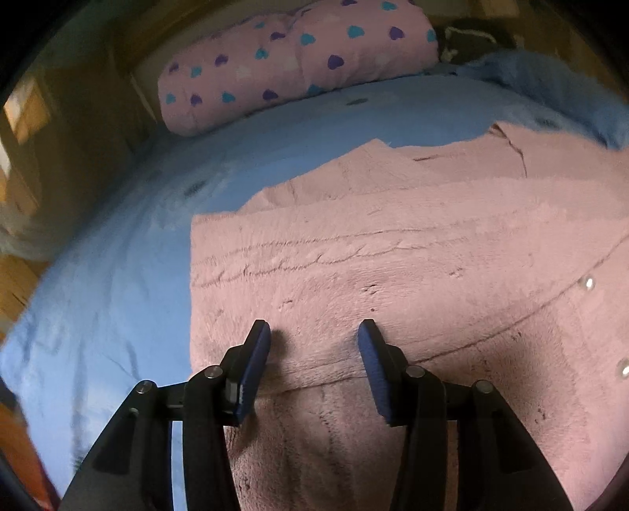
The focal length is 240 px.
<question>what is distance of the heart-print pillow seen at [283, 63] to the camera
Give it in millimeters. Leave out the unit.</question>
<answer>447</answer>
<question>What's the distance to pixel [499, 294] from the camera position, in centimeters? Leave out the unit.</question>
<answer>9.7</answer>
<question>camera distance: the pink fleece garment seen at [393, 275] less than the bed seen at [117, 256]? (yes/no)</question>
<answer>yes</answer>
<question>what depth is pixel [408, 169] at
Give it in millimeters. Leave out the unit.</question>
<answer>179</answer>
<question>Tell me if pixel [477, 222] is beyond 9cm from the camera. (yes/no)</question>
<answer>yes</answer>
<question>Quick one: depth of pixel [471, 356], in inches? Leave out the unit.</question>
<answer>3.4</answer>
